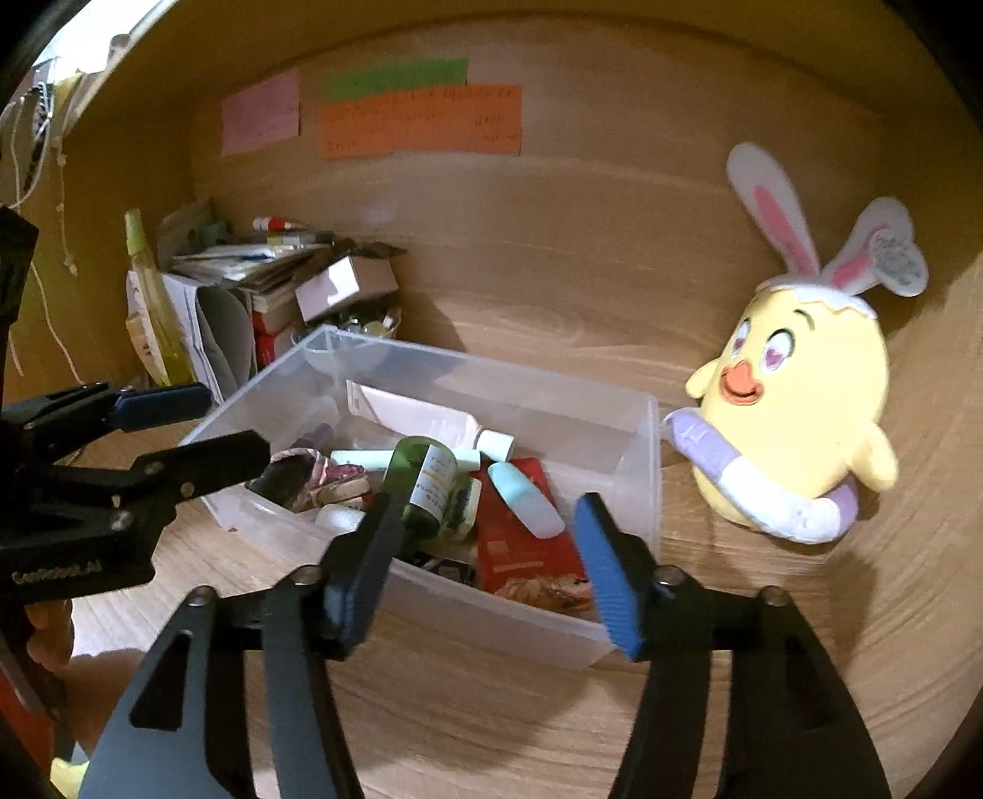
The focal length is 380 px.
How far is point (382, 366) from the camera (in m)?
0.281
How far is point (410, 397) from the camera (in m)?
0.289
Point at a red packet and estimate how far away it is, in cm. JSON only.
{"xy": [510, 551], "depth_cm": 19.5}
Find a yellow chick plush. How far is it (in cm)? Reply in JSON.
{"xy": [793, 397], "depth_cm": 16.2}
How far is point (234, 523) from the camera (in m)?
0.209
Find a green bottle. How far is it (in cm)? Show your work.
Location: (421, 472)
Edges: (385, 476), (450, 498)
Size in the image = √((450 - 385)² + (498 - 476)²) = 69 px
Actual size ≈ 3.9 cm
Depth = focal length × actual size / size in the image = 380 × 3.9 / 69 = 21.5 cm
